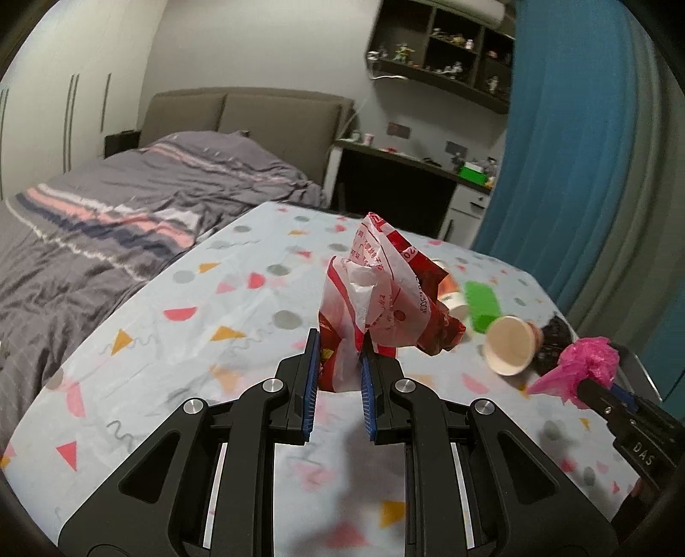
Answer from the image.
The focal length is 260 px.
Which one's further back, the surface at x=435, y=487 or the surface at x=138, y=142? The surface at x=138, y=142
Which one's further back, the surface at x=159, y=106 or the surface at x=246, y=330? The surface at x=159, y=106
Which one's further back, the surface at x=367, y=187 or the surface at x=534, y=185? The surface at x=367, y=187
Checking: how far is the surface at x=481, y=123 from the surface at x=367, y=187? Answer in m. 1.07 metres
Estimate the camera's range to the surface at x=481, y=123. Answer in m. 1.51 metres
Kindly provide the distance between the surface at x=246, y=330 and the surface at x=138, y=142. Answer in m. 2.49 metres
